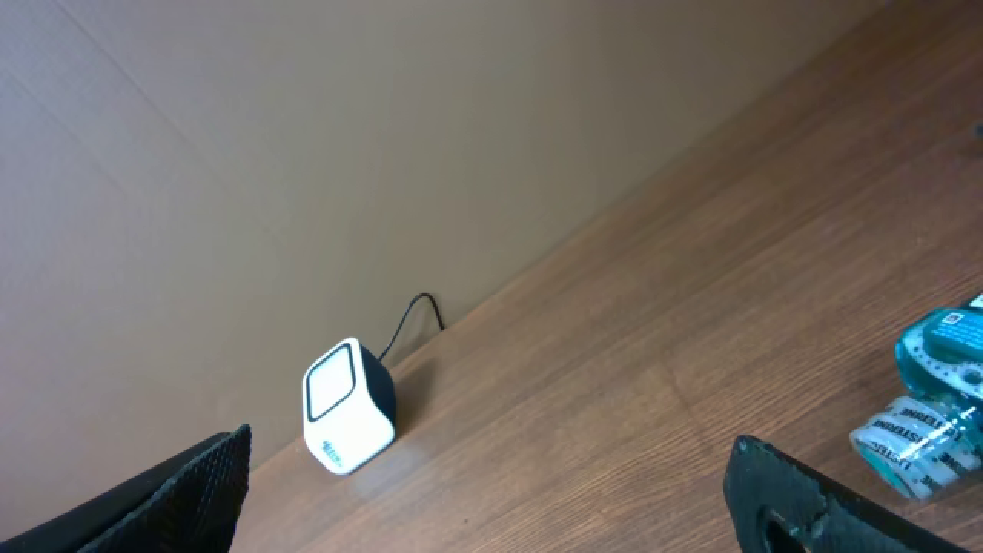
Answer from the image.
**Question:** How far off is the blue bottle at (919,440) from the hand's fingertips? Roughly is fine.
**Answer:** 19 centimeters.

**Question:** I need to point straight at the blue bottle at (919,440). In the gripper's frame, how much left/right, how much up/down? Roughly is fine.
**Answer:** Right 16 centimeters, down 6 centimeters.

